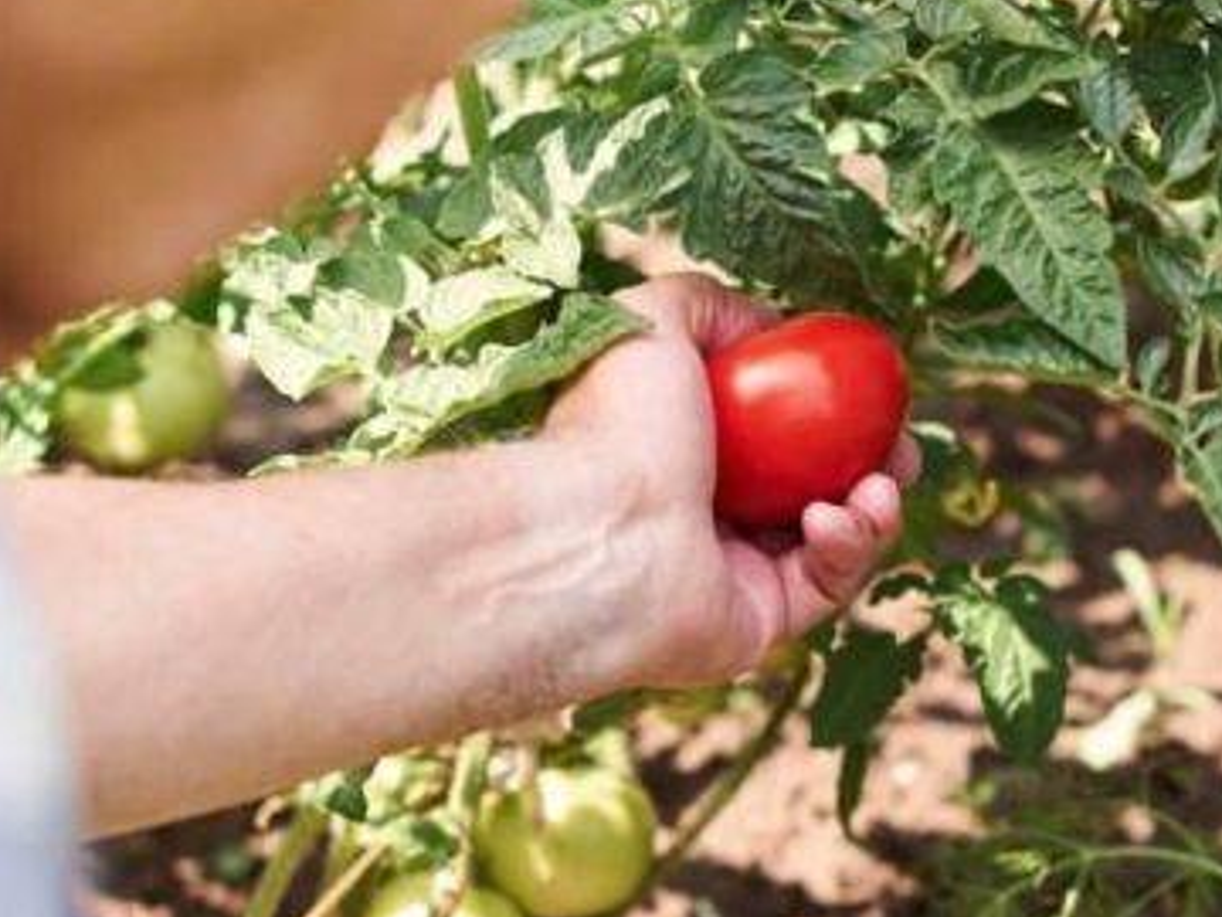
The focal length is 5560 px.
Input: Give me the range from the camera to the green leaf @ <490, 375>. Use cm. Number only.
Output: 157.1
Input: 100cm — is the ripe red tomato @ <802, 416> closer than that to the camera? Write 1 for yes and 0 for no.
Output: 0
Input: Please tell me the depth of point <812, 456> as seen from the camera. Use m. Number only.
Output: 1.581
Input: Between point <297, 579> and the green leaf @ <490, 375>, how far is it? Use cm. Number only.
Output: 15.8
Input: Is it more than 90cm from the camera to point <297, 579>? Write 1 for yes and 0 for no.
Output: 1
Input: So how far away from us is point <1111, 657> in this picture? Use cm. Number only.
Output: 214.4
